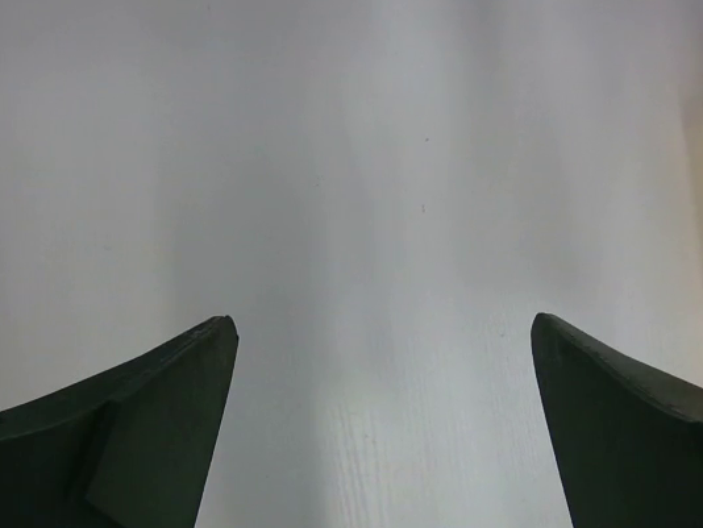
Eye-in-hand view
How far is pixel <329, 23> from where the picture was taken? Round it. Approx. 0.43 metres.
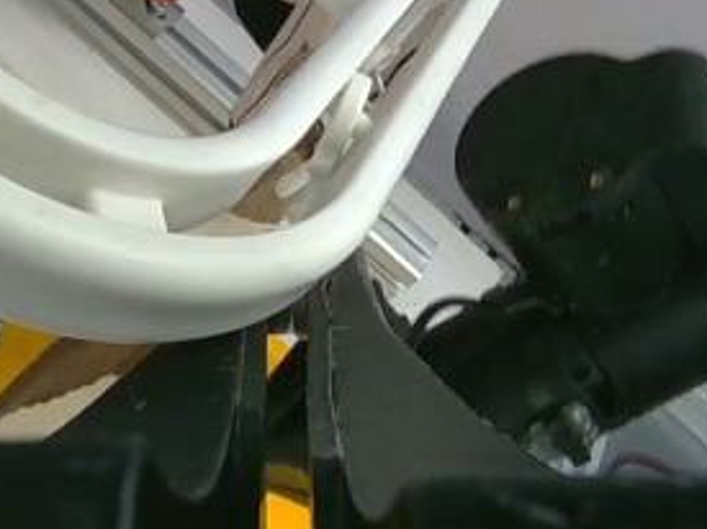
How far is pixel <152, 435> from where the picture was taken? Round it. Approx. 0.08 metres.
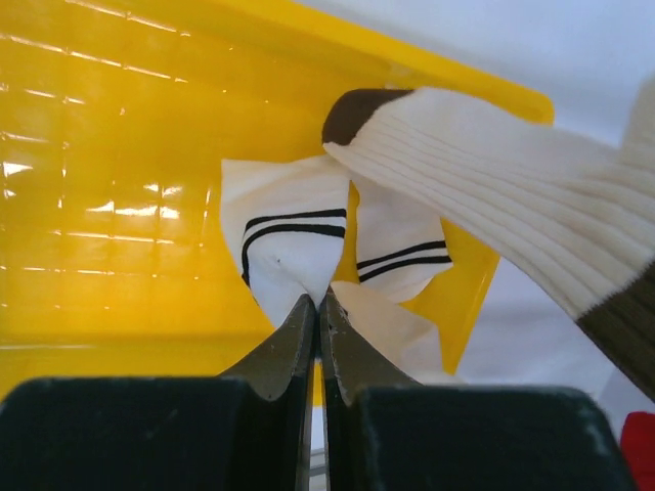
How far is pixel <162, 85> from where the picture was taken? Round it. Approx. 0.23 metres.
